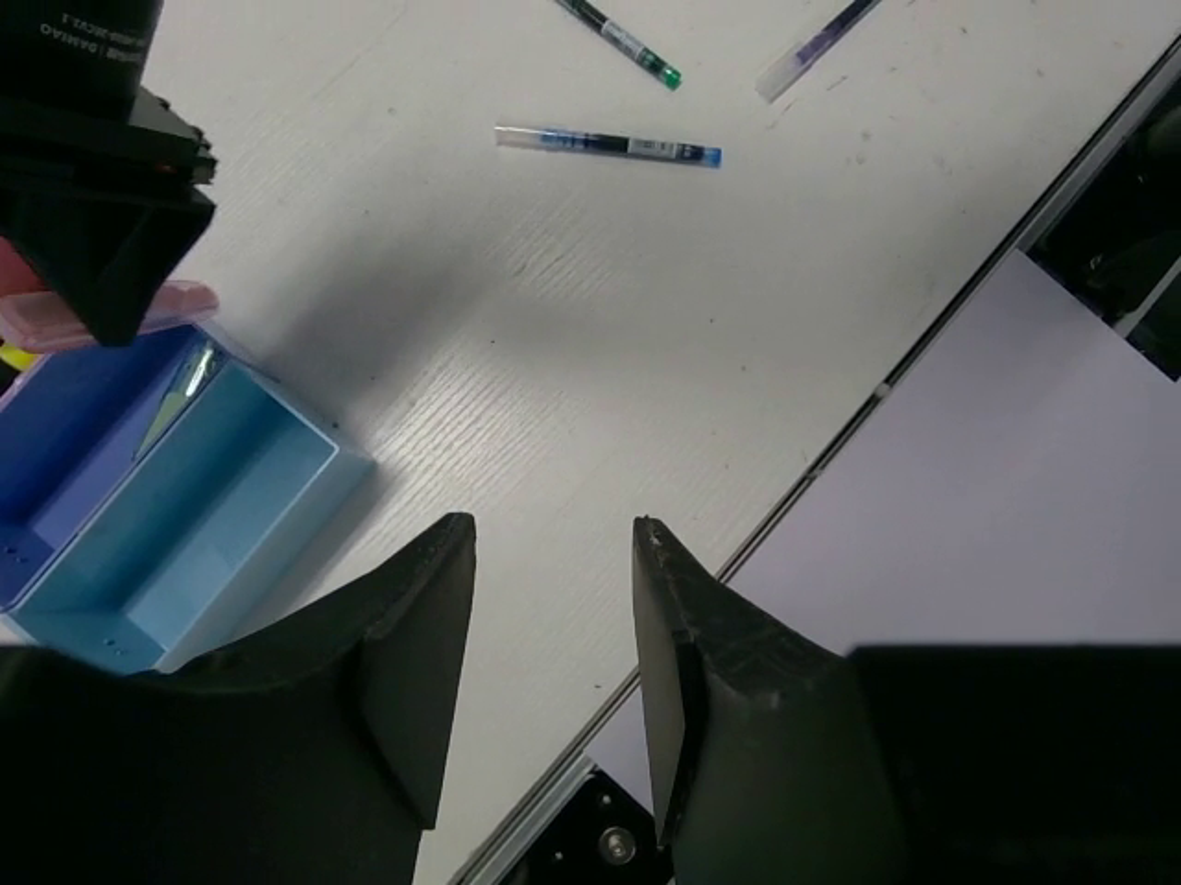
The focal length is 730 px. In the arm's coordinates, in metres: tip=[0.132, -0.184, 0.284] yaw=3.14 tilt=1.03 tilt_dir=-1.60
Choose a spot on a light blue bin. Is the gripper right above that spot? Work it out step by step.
Light blue bin: at (218, 507)
Going straight down, the gripper lands at: (552, 548)
Gap right in the image ~ -0.196 m
Gap up in the image ~ 0.023 m
Image right, in the arm's axes = (cos(yaw), sin(yaw)) = (cos(3.14), sin(3.14)) = (-1.000, 0.002)
Image up, in the arm's axes = (-sin(yaw), cos(yaw)) = (-0.002, -1.000)
Move = gap right * image right + gap up * image up = -0.196 * (-1.000, 0.002) + 0.023 * (-0.002, -1.000) = (0.196, -0.023) m
Goal = tip + move = (0.132, -0.184) + (0.196, -0.023) = (0.328, -0.207) m
Length of the move = sqrt(0.196**2 + (-0.023)**2) = 0.197 m
Lined up (within 0.02 m)? 0.197 >= 0.02, so no
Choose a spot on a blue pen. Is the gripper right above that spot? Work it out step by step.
Blue pen: at (805, 54)
Going straight down, the gripper lands at: (552, 548)
Gap right in the image ~ 0.160 m
Gap up in the image ~ 0.315 m
Image right, in the arm's axes = (cos(yaw), sin(yaw)) = (cos(3.14), sin(3.14)) = (-1.000, 0.002)
Image up, in the arm's axes = (-sin(yaw), cos(yaw)) = (-0.002, -1.000)
Move = gap right * image right + gap up * image up = 0.160 * (-1.000, 0.002) + 0.315 * (-0.002, -1.000) = (-0.161, -0.315) m
Goal = tip + move = (0.132, -0.184) + (-0.161, -0.315) = (-0.029, -0.499) m
Length of the move = sqrt((-0.161)**2 + (-0.315)**2) = 0.354 m
Lined up (within 0.02 m)? 0.354 >= 0.02, so no
